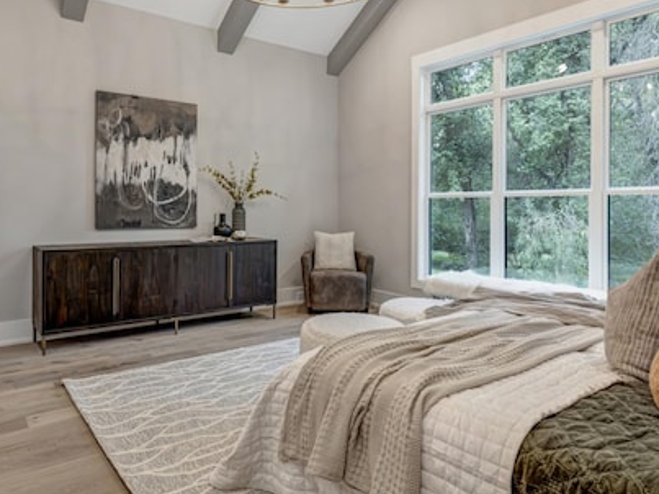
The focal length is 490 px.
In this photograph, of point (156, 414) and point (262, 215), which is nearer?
point (156, 414)

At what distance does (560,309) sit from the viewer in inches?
110

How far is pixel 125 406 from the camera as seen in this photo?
2748mm

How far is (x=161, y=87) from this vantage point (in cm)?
456

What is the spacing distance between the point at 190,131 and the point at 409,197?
95.3 inches

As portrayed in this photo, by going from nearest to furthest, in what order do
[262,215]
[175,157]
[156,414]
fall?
[156,414]
[175,157]
[262,215]

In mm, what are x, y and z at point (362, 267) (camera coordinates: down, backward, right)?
(207, -5446, 325)

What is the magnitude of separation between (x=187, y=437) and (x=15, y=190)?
2.77m

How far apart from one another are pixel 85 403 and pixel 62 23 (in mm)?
3283

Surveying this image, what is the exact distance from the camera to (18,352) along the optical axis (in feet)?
12.0

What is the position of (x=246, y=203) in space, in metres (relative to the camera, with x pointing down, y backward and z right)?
(-0.50, -5.36, -0.96)

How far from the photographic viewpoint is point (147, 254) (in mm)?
4105

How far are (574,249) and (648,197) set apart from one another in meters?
0.65

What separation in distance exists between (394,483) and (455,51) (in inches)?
168

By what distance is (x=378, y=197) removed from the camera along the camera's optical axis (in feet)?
18.7

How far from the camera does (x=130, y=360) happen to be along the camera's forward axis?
356 centimetres

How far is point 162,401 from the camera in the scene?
112 inches

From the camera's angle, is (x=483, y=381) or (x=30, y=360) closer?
(x=483, y=381)

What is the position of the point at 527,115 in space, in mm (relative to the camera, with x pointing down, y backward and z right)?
(-1203, -4584, 1747)

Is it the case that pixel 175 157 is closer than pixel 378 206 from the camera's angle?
Yes

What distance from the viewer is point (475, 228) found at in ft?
16.5

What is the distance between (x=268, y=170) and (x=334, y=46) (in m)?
1.78

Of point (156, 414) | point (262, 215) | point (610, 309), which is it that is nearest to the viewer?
point (610, 309)
